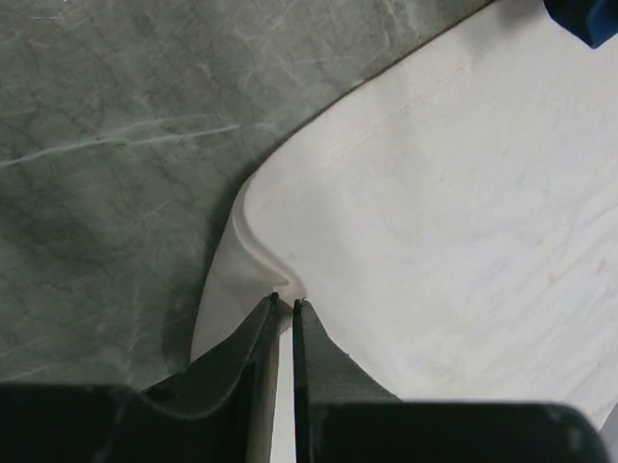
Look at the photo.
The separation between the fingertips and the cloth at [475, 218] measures fifteen centimetres.
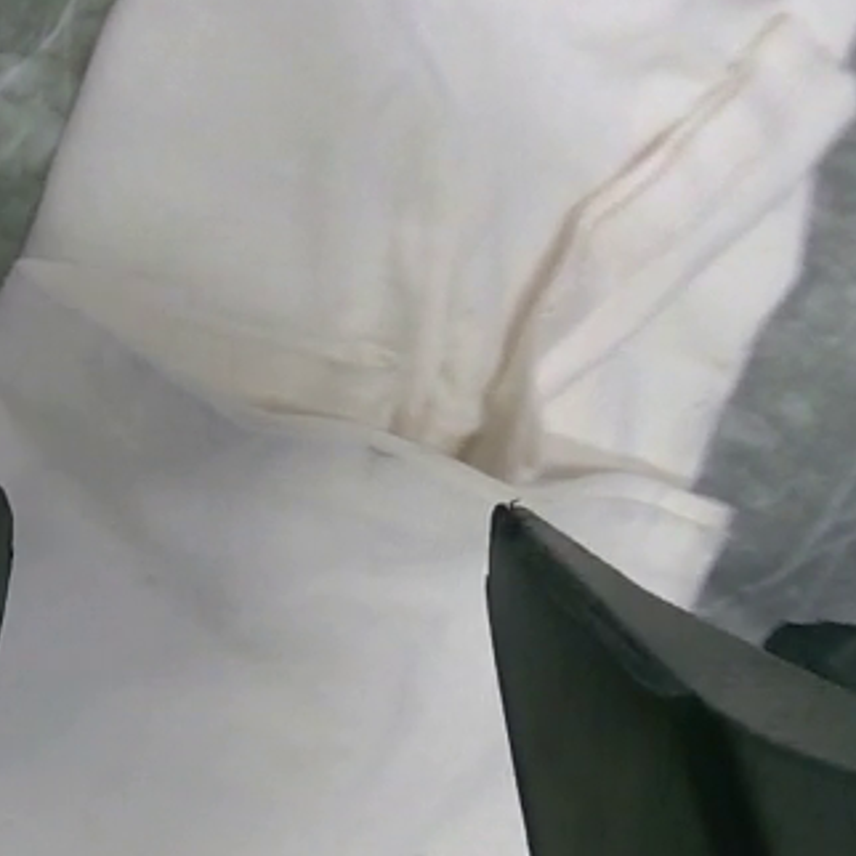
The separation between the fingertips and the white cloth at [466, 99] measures seventeen centimetres.
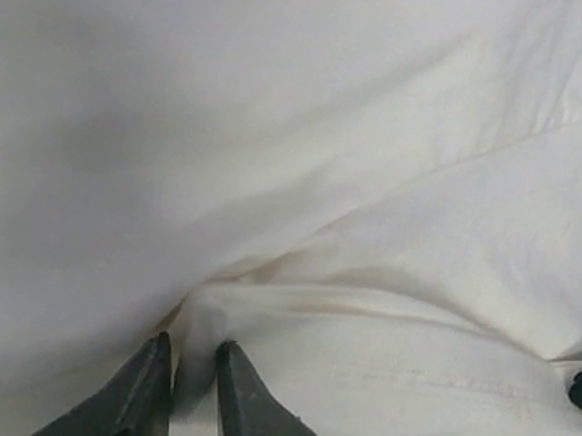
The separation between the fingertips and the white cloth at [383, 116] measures nine centimetres.
